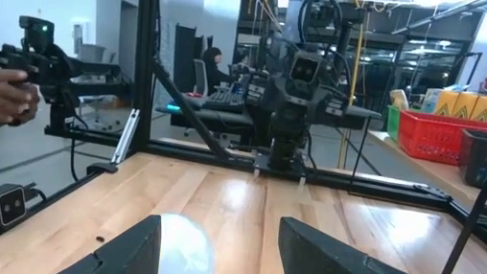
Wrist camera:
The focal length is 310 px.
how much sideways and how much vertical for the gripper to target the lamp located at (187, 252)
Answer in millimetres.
Slide 16 millimeters to the left and 45 millimeters down.
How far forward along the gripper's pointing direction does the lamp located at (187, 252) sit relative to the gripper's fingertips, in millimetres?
The lamp located at (187, 252): 49 millimeters.
